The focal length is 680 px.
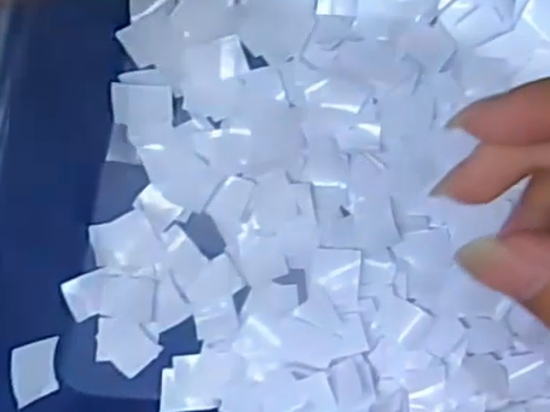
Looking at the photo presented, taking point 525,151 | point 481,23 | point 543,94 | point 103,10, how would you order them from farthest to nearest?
1. point 103,10
2. point 481,23
3. point 525,151
4. point 543,94

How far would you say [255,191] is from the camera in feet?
0.867

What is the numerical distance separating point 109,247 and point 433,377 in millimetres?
126

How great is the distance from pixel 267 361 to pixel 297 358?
11 millimetres

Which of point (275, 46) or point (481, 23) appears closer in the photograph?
point (481, 23)

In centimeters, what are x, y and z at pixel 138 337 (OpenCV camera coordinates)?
(-4.5, 4.5, 27.7)

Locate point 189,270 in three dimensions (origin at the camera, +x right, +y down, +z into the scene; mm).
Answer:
(-28, 22, 271)

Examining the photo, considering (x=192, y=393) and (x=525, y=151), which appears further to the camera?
(x=192, y=393)

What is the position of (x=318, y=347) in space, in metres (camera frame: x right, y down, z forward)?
(0.018, 0.052, 0.267)

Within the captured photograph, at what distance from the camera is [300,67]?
0.842 feet

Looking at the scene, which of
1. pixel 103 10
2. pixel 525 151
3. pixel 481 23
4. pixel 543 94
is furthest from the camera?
pixel 103 10

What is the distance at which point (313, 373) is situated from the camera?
265mm

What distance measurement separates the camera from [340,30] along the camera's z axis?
0.827 feet

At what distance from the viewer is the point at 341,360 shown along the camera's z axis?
0.871 ft

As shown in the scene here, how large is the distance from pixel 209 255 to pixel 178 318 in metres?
0.025

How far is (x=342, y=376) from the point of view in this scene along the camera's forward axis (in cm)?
26.4

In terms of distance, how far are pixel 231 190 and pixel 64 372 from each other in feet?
0.274

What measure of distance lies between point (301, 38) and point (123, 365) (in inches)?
5.24

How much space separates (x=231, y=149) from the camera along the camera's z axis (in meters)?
0.263

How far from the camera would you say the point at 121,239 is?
10.73 inches

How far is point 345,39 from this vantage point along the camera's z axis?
25.3cm

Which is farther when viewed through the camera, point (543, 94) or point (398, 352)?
point (398, 352)

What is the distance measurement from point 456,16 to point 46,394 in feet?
0.631
